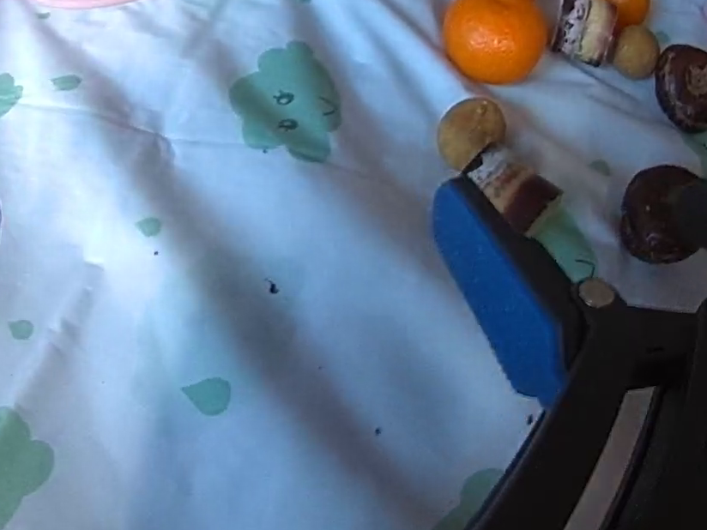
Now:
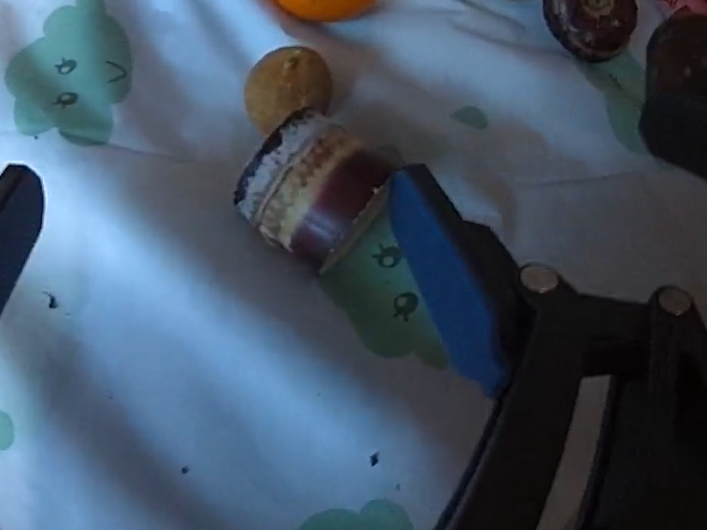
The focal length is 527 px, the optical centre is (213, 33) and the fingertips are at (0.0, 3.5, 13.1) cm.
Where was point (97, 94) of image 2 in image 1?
[314, 123]
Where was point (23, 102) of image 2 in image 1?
[250, 122]
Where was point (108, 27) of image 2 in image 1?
[317, 70]
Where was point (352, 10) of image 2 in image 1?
[514, 77]
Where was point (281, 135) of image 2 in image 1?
[482, 159]
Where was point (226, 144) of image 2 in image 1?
[418, 173]
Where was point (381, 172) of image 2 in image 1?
[550, 190]
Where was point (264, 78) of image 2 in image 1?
[459, 121]
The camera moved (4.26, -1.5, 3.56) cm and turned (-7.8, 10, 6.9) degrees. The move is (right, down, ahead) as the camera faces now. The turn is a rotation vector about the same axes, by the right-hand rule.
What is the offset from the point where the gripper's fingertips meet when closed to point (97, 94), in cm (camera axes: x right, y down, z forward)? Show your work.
Match in image 1: (314, 123)
Lens distortion: small
Corrected for the turn = (314, 123) rotated by (7.8, -10, -6.9) degrees = (226, 43)
Shift in x = 226 - 97 = 129 px
Pixels from centre = 226 - 213 = 13 px
Depth = (focal length · move right - pixels from centre · move ahead) / shift = (527 · 4.26 - 13 · 3.56) / 129 = (2245.02 - 46.28) / 129 = 2198.74 / 129 = 17.0 cm
Right of the camera = (x - centre x) · depth / focal length = (97 - 213) · 17.0 / 527 = -3.7 cm
Down from the camera = (y - centre y) · depth / focal length = (94 - 33) · 17.0 / 527 = 2.0 cm
From the fingertips = (right, down, depth) - fingertips = (-3.7, 2.0, 17.0) - (0.0, 3.5, 13.1) = (-3.7, -1.5, 3.9) cm
Is that point where the fingertips would close? no
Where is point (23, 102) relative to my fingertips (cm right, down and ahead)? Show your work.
Match in image 1: (250, 122)
Lens distortion: too large to triangulate
Depth by eye ≈ 16.4 cm
Right of the camera ≈ -6.3 cm
Down from the camera ≈ 2.3 cm
From the fingertips = (right, down, depth) - fingertips = (-6.3, 2.3, 16.4) - (0.0, 3.5, 13.1) = (-6.3, -1.2, 3.3) cm
Is that point where the fingertips would close? no
